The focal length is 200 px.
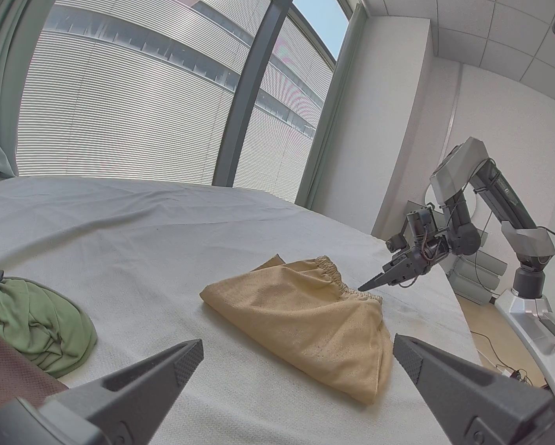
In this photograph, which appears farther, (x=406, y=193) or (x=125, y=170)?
(x=406, y=193)

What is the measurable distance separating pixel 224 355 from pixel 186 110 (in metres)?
1.356

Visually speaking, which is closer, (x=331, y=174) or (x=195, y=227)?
(x=195, y=227)

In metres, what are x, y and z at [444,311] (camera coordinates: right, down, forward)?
(0.448, 0.235, 0.409)

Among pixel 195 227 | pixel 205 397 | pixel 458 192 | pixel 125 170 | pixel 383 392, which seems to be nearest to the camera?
pixel 205 397

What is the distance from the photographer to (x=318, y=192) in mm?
2238

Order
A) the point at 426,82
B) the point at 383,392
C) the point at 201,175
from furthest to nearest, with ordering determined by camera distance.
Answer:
the point at 426,82 → the point at 201,175 → the point at 383,392

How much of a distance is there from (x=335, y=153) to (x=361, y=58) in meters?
1.201

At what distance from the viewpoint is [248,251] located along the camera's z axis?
18.89 inches

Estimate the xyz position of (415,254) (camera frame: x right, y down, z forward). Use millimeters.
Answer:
(256, 55, 325)

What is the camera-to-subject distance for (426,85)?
6.277 ft

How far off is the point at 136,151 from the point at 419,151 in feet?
9.572

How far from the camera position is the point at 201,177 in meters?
1.412

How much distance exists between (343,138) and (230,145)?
1258 millimetres

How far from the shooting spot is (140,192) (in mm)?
724

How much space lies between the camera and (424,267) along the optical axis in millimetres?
318

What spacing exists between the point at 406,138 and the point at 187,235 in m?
2.287

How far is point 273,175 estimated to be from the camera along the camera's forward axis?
6.226 feet

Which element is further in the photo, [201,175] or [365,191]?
[365,191]

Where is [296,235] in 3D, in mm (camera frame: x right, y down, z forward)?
(69, 45, 721)

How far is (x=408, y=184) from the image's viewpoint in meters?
2.310

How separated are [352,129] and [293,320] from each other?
2224mm

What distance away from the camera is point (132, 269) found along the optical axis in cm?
28.6
